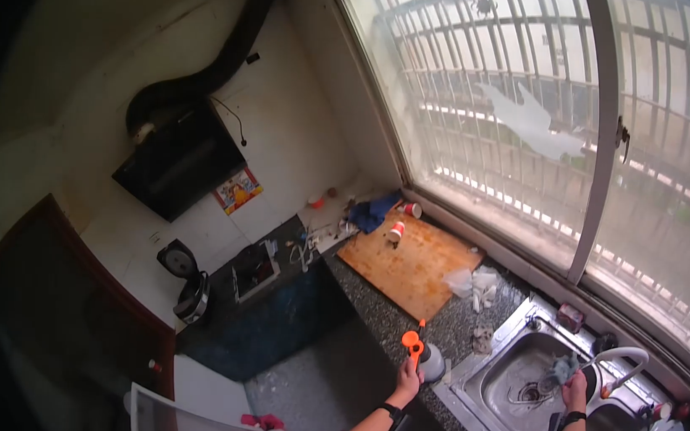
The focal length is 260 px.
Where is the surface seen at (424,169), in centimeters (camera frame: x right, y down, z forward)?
(44.7, -26.1, 139.7)

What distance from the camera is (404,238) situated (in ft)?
4.030

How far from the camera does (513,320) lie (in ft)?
2.328

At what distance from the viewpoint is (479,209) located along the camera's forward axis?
105.8 cm

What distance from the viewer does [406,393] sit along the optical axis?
52.1cm

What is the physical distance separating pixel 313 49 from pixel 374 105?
70.1cm

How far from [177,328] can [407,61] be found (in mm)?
2151

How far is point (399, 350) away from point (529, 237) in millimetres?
671

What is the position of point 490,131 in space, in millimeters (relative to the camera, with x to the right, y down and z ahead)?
(582, -343, 881)

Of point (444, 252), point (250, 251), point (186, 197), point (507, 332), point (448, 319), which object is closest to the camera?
point (507, 332)

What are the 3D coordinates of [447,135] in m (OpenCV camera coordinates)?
(0.476, -0.379, 1.106)

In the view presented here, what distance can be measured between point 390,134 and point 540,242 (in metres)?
0.842

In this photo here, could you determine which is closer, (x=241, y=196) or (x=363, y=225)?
(x=363, y=225)

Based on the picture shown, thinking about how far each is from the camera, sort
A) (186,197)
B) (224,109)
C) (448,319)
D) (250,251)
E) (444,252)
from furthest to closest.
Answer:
1. (250,251)
2. (186,197)
3. (224,109)
4. (444,252)
5. (448,319)

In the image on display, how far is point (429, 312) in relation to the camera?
0.893 metres

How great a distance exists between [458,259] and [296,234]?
3.345 ft

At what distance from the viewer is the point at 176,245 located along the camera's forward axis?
145.7 centimetres

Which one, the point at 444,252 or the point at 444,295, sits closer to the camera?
the point at 444,295

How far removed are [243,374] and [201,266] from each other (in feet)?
3.027

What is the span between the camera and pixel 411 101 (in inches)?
46.16

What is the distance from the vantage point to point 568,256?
0.647 meters

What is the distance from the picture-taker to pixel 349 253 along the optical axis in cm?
132.1

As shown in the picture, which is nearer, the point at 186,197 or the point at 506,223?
the point at 506,223
